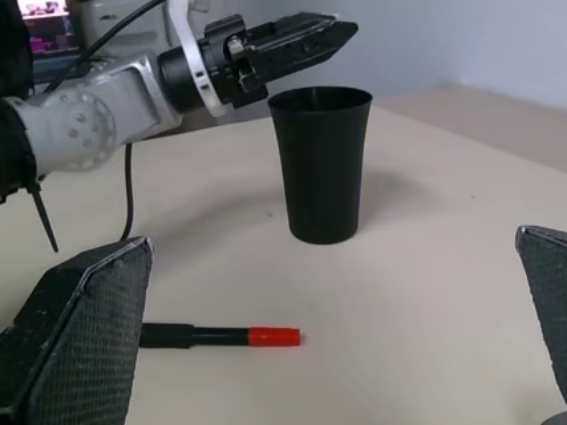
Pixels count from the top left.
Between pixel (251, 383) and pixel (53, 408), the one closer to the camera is pixel (53, 408).
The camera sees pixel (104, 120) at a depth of 34.8 cm.
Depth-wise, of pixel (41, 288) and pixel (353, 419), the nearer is pixel (41, 288).
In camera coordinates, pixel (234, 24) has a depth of 37.1 cm.
